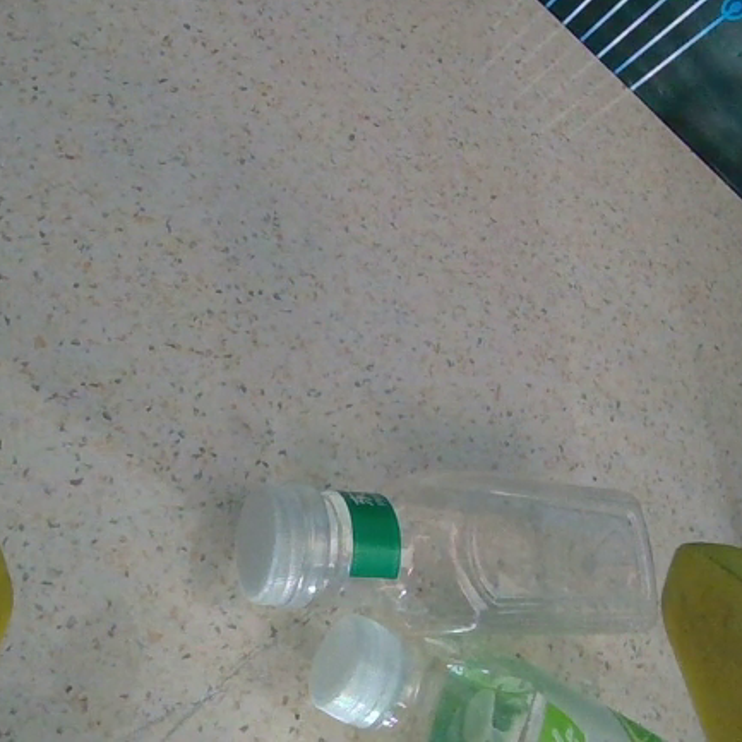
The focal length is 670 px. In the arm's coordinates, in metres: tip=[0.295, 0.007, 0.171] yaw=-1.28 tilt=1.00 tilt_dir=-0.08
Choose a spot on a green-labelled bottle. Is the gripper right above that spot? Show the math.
Green-labelled bottle: pixel (514, 712)
Where the gripper would land: (100, 607)
Gap right in the picture ~ 0.128 m
Gap up in the picture ~ -0.031 m
Picture right, in the arm's axes = (cos(yaw), sin(yaw)) = (cos(-1.28), sin(-1.28)) = (0.287, -0.958)
Picture up, in the arm's axes = (-sin(yaw), cos(yaw)) = (0.958, 0.287)
Move = gap right * picture right + gap up * picture up = 0.128 * (0.287, -0.958) + (-0.031) * (0.958, 0.287) = (0.007, -0.132) m
Target = tip + move = (0.295, 0.007) + (0.007, -0.132) = (0.302, -0.125) m
Distance to move = sqrt(0.007**2 + (-0.132)**2) = 0.132 m
Lined up (within 0.02 m)? 0.132 >= 0.02, so no
